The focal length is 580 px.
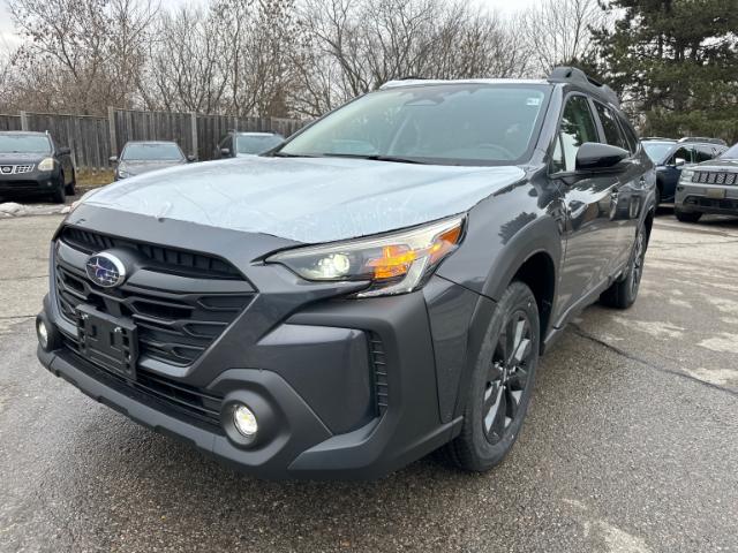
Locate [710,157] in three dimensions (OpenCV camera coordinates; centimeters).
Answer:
(778, -271, 1328)

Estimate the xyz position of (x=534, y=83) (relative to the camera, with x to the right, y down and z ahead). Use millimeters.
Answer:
(929, -1084, 3277)

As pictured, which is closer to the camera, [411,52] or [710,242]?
[710,242]

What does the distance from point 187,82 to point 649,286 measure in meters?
22.1

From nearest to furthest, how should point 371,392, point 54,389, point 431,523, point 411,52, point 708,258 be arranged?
point 371,392 → point 431,523 → point 54,389 → point 708,258 → point 411,52

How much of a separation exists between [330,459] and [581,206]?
1.97m

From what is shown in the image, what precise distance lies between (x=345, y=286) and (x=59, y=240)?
4.58 ft

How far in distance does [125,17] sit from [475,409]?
24.1 metres

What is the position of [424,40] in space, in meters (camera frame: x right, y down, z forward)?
(2.64, -11.14, 27.59)

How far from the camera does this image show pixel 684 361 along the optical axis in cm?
388

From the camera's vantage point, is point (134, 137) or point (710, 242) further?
point (134, 137)

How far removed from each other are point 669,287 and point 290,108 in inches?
862

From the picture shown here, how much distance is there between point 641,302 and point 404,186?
404 cm

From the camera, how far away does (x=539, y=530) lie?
2.12 metres

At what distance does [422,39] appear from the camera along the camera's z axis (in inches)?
1088

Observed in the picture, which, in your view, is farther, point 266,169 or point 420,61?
point 420,61

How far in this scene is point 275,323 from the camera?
1697mm

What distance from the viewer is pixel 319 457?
5.66 ft

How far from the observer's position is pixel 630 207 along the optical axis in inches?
161

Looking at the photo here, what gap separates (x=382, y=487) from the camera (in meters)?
2.34

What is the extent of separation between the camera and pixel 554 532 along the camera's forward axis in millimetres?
2107

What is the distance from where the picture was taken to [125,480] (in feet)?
7.68

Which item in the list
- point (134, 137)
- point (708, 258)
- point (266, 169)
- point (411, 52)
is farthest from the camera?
point (411, 52)
